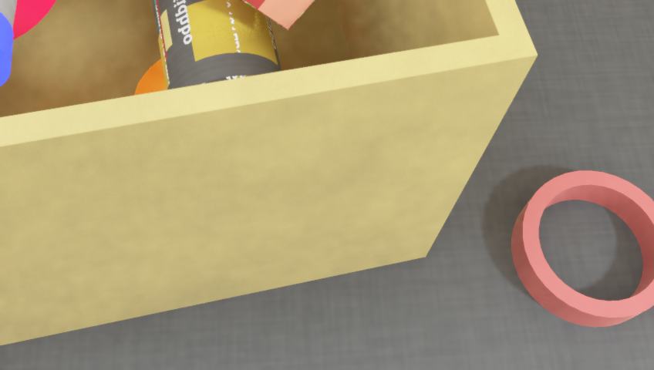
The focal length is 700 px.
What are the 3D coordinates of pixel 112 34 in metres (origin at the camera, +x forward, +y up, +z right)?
(0.501, 0.108, -0.153)

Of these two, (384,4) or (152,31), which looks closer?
(384,4)

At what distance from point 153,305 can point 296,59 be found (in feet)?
0.66

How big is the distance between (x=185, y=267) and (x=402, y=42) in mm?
163

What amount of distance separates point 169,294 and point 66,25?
0.745 ft

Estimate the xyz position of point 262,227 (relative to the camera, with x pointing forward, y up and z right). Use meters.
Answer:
(0.336, -0.020, -0.031)

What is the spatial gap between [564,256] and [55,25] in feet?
1.26

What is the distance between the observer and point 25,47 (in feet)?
1.62

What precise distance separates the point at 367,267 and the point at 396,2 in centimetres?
16.4

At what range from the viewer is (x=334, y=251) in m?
0.39

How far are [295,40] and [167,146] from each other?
279 millimetres

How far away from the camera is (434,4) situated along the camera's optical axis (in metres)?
0.31

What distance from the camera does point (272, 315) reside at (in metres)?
0.43

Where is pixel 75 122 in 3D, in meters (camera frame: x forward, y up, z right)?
(0.226, 0.020, -0.081)

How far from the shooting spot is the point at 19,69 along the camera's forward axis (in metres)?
0.48

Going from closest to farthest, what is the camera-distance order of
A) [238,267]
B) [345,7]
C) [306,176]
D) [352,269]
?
[306,176] → [238,267] → [352,269] → [345,7]

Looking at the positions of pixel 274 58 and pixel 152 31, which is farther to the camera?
pixel 152 31

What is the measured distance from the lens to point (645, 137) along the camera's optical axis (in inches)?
19.40

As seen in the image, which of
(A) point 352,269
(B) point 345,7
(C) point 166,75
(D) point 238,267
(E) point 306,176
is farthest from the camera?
(B) point 345,7

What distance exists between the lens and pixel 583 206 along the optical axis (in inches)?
18.43

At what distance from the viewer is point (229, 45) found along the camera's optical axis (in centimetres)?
34.0

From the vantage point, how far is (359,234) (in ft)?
1.24
